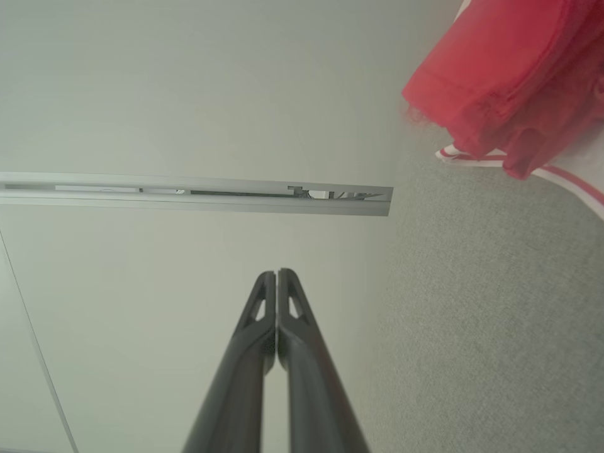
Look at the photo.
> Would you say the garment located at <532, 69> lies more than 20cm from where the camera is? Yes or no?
no
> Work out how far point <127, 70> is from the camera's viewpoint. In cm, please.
about 65cm
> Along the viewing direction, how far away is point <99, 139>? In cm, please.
about 68cm
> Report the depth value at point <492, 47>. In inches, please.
about 6in
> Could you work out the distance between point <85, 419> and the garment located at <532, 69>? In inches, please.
about 50in
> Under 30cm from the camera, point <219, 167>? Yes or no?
no
